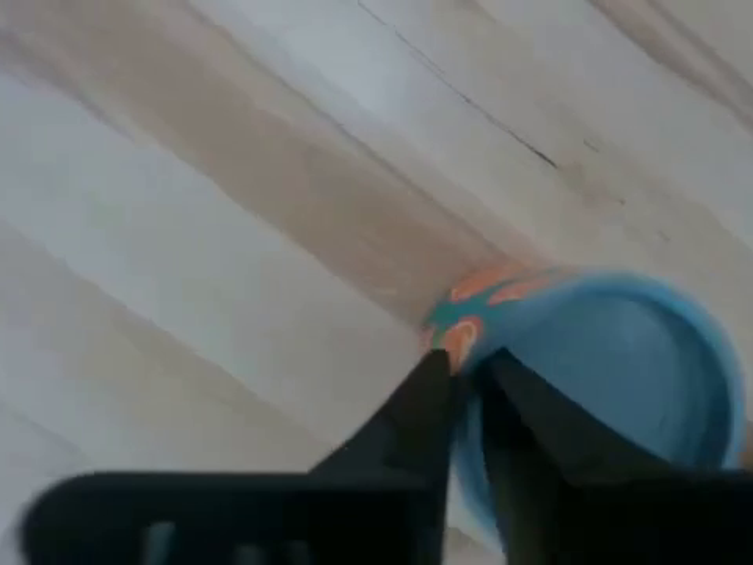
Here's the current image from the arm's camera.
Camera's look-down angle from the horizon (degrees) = 84
